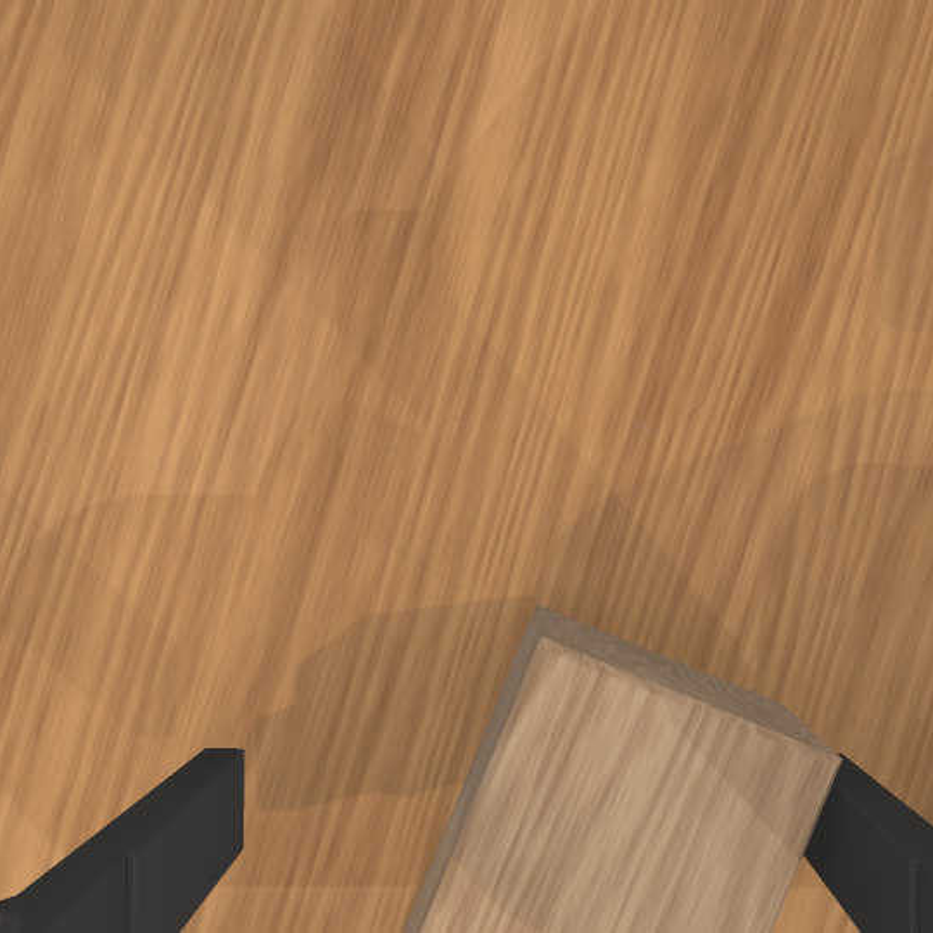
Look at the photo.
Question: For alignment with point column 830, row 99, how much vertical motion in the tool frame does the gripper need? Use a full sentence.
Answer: Seen from the wrist camera, point column 830, row 99 sits off the gripper axis vertically, at 145mm up.

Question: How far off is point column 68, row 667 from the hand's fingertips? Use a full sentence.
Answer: The distance from the fingertips to point column 68, row 667 is 101mm.

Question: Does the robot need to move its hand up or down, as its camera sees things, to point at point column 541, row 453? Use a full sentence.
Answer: In the camera picture, the jaws need to travel toward point column 541, row 453 by going up.

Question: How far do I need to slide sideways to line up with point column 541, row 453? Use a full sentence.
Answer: For the fingers to line up with point column 541, row 453, the hand should shift 4mm to the right.

